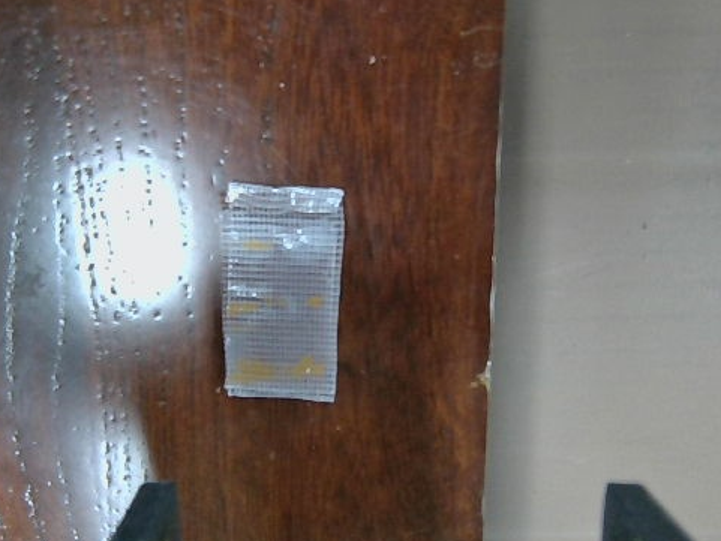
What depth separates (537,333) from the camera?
1.309 feet

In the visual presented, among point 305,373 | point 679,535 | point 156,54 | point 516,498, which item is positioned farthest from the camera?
point 516,498

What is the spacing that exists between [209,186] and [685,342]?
1.057 feet

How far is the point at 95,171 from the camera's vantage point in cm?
17.7

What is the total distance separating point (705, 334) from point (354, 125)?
1.010ft

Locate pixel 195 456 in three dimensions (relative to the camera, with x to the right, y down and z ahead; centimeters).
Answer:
(-4.7, 5.3, 19.8)

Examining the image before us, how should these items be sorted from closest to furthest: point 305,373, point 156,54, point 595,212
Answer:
point 156,54
point 305,373
point 595,212

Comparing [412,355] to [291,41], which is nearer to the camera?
[291,41]

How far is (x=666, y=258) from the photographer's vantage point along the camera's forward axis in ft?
1.283

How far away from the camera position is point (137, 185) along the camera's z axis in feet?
0.586

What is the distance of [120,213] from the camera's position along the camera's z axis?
18.0cm

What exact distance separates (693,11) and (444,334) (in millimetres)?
265

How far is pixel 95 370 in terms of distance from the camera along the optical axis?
0.191 meters

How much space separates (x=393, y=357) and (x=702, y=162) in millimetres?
265

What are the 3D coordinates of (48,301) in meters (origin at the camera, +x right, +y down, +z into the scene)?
(-0.084, 0.008, 0.185)

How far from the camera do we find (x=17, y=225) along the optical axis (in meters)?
0.180

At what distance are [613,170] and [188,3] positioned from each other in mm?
274

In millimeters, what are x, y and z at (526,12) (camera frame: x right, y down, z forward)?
(83, -129, 355)

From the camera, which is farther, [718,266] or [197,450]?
[718,266]

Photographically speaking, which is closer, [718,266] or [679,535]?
[679,535]

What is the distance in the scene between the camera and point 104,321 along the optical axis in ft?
0.617

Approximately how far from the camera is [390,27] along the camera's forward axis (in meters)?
0.171
